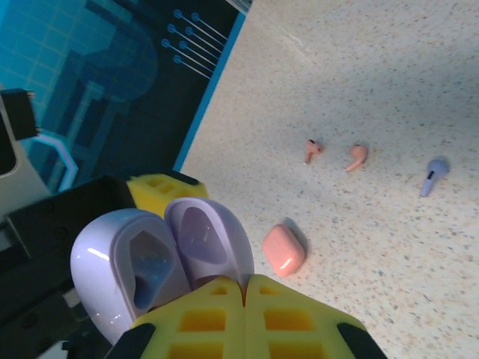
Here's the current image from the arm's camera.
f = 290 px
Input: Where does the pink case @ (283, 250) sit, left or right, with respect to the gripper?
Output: right
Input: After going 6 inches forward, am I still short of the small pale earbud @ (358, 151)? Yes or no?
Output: yes
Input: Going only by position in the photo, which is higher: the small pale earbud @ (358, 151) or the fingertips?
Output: the small pale earbud @ (358, 151)
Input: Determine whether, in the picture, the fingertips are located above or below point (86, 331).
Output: above
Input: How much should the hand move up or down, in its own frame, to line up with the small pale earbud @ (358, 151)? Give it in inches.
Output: down 1.3
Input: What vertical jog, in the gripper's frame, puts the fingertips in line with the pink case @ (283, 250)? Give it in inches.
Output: down 5.6
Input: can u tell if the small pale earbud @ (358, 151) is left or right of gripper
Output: right
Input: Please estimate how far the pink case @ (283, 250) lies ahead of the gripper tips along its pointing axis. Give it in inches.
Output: 7.7
